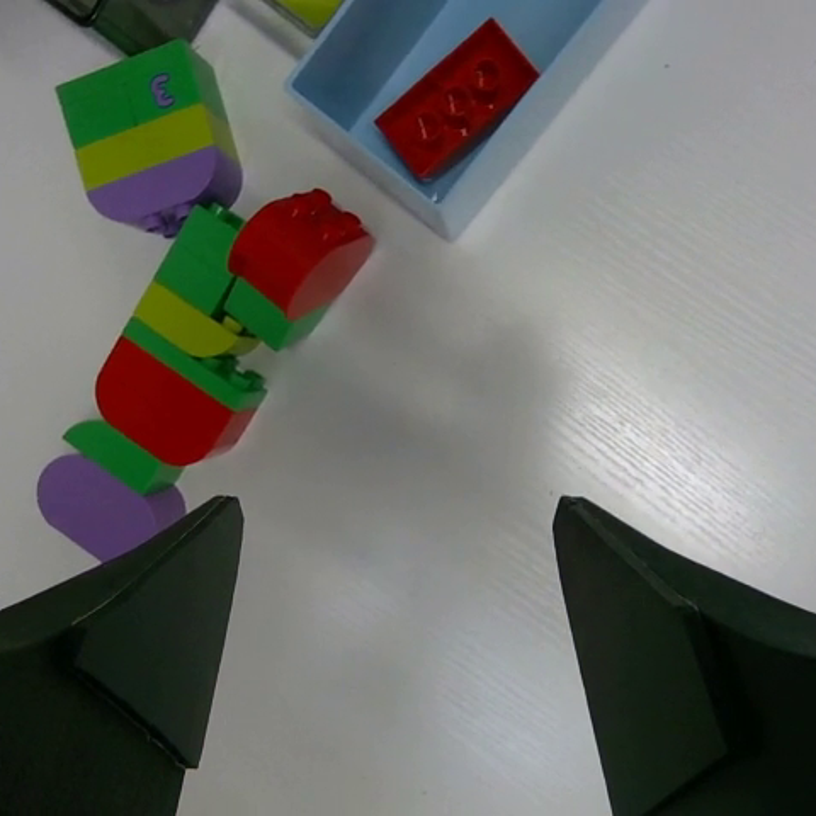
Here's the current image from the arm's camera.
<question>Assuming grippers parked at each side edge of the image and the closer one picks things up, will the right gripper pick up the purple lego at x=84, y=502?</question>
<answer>no</answer>
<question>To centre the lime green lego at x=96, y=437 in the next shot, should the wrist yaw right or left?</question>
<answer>left</answer>
